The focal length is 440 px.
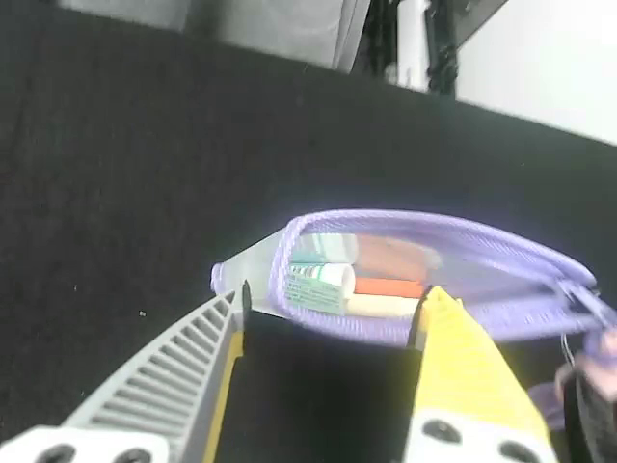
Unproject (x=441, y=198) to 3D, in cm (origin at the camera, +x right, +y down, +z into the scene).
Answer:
(12.9, -2.5, 39.5)

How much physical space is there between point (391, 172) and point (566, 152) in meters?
0.200

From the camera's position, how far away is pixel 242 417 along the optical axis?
304 millimetres

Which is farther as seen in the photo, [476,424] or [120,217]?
[120,217]

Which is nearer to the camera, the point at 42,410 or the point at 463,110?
the point at 42,410

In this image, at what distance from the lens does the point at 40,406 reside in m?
0.276

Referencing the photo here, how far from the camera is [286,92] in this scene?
385 millimetres

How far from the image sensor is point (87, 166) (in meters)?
0.325

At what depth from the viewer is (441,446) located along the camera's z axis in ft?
0.238

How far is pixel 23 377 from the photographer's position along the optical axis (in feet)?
0.912

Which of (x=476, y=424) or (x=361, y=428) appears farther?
(x=361, y=428)

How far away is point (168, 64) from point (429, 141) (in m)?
0.240

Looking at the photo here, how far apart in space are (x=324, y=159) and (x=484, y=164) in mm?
160

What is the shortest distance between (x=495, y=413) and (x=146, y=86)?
34.7 centimetres

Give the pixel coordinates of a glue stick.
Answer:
[319,285]

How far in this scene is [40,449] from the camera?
68mm

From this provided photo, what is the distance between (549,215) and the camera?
0.420m

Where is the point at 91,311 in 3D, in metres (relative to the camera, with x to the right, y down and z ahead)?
(-0.140, 0.058, 0.299)
